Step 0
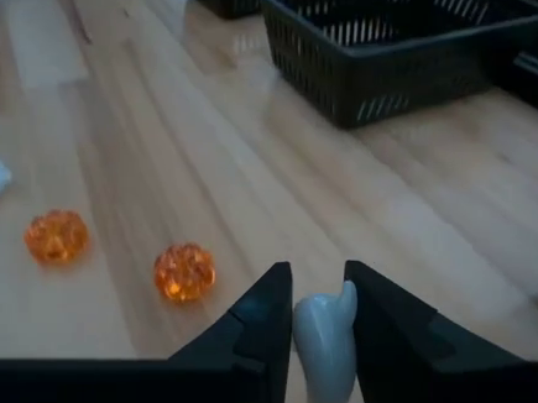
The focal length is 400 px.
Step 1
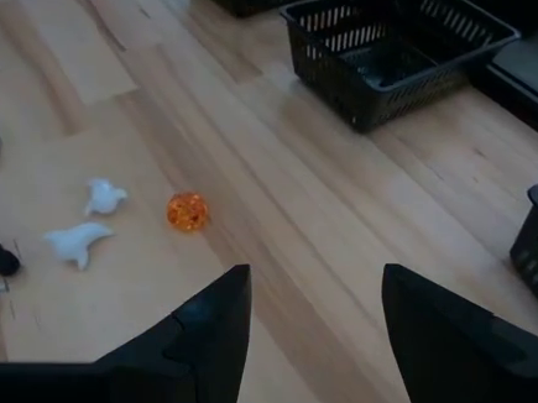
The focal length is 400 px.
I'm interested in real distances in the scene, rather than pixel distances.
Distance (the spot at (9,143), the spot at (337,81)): 8.9 inches
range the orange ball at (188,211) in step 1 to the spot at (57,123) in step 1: 4.9 inches
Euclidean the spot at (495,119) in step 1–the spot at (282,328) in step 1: 9.9 inches
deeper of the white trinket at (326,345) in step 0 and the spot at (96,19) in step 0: the spot at (96,19) in step 0
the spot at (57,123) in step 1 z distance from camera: 11.2 inches
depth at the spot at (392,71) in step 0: 8.1 inches
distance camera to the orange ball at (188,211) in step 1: 9.5 inches
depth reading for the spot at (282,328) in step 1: 8.1 inches
